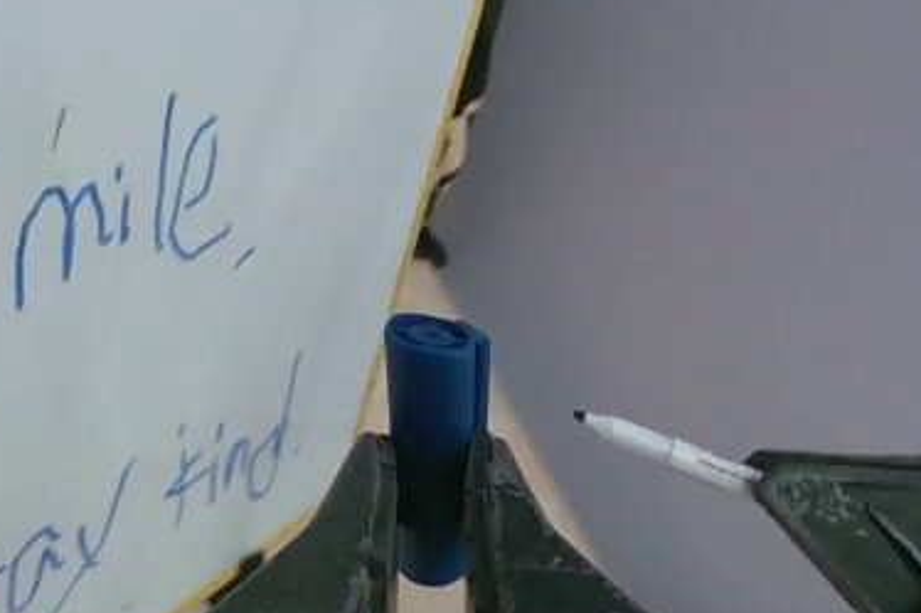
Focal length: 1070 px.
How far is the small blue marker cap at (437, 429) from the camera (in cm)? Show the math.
True size ≈ 3.7 cm
Opposite edges: (437, 318), (437, 584)
Size in the image = 584 - 318 = 266 px
Depth = focal length · true size / size in the image = 1070 · 3.7 / 266 = 14.9 cm
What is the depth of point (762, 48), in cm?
79.1
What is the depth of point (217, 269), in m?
0.36
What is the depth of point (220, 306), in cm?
37.7
